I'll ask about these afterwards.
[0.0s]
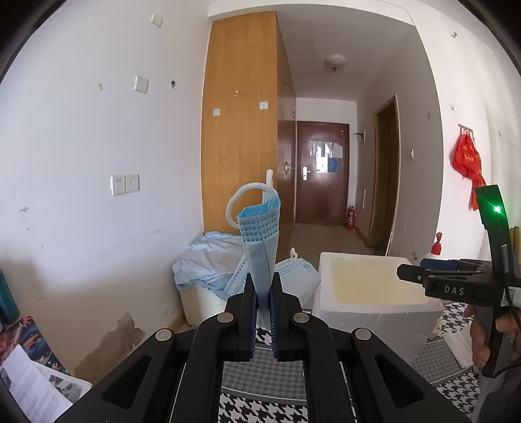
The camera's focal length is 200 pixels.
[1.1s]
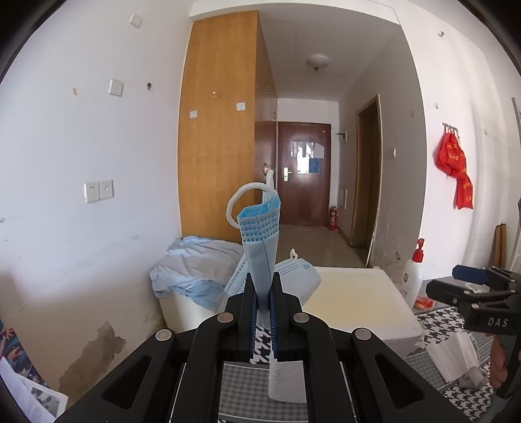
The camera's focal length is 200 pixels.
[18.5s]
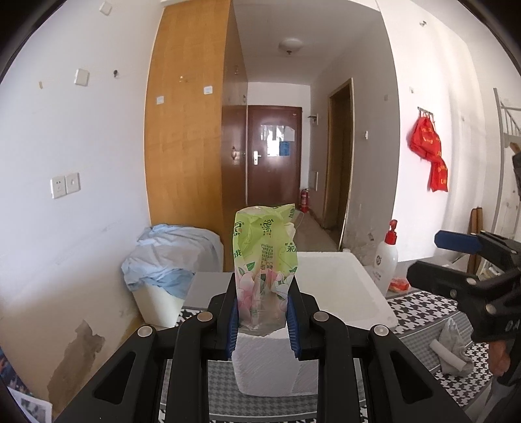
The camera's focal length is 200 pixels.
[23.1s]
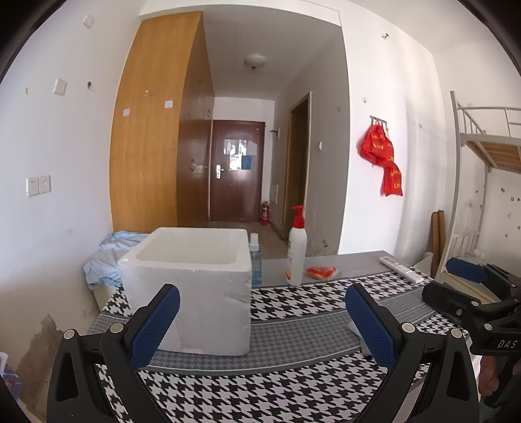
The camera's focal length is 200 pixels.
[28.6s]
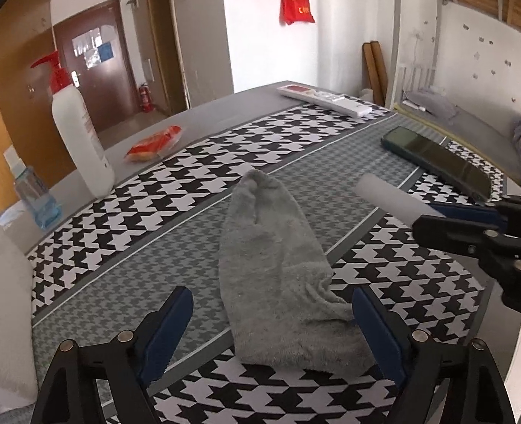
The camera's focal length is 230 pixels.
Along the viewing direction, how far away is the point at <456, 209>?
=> Approximately 0.10 m.
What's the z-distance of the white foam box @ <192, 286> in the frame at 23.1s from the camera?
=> Approximately 0.22 m.
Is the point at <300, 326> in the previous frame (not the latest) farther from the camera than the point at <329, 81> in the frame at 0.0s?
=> No.
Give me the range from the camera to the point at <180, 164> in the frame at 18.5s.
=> Approximately 1.25 m.
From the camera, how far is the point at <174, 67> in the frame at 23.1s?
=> Approximately 1.05 m.
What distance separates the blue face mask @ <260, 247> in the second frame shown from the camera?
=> Approximately 0.09 m.
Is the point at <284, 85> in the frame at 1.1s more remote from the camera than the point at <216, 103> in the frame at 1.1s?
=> Yes.
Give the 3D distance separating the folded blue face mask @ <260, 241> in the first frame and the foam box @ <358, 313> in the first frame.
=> Approximately 0.17 m.
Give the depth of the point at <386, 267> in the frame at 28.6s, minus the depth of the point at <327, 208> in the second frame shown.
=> -3.63 m.
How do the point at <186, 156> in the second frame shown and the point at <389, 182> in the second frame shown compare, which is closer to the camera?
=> The point at <186, 156> in the second frame shown.
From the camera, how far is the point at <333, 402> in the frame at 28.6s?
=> Approximately 0.09 m.
